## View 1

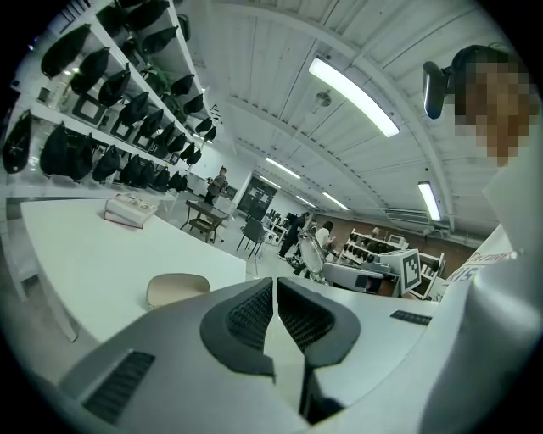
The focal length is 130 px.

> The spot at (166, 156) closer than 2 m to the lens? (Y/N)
Y
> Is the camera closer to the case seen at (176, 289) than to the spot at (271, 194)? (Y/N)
Y
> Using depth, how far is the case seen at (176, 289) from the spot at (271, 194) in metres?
4.3
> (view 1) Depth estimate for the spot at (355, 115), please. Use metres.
1.4
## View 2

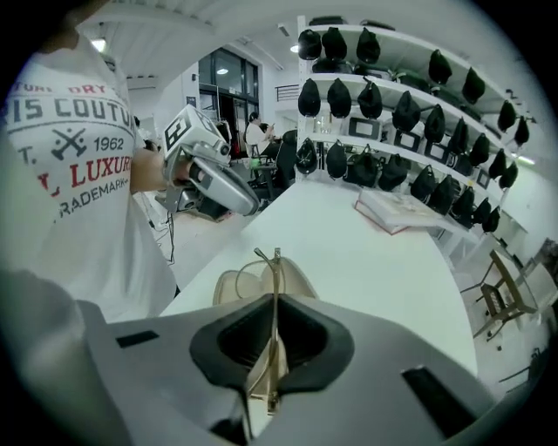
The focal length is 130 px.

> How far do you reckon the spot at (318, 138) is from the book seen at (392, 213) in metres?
0.8
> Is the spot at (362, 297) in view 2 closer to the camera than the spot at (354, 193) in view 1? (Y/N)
Y
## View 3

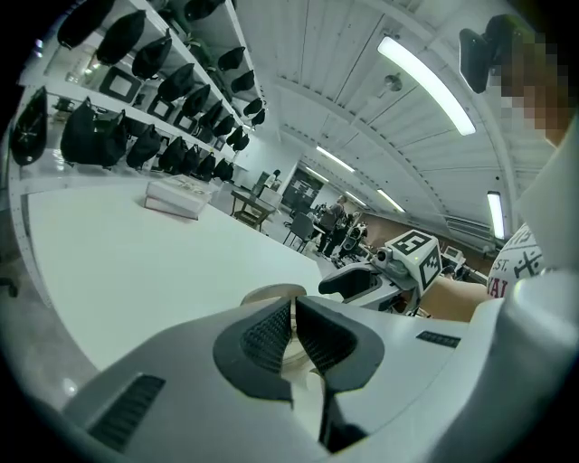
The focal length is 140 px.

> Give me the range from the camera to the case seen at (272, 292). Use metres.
0.2
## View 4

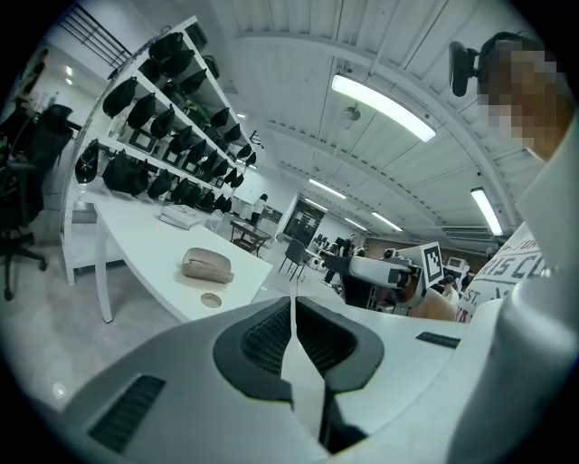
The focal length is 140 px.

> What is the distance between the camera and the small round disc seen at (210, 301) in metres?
0.3
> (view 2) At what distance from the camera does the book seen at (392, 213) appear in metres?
0.3
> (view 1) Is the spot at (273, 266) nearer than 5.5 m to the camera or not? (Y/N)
Y
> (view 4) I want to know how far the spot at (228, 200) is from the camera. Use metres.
2.0
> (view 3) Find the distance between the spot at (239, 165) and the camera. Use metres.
4.2
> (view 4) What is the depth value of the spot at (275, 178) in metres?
4.4
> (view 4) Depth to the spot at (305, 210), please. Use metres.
4.6
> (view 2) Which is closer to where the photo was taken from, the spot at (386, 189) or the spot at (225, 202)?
spot at (225, 202)
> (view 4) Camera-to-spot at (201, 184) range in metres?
1.3
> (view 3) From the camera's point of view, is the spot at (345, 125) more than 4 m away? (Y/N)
N
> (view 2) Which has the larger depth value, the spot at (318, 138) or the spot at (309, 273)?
spot at (318, 138)
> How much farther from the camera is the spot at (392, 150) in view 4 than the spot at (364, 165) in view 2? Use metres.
1.0
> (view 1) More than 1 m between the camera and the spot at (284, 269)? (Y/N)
Y
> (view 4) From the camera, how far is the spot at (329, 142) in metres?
2.4
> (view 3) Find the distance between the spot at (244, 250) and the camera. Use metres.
0.4
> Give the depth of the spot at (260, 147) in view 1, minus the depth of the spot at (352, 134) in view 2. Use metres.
3.2
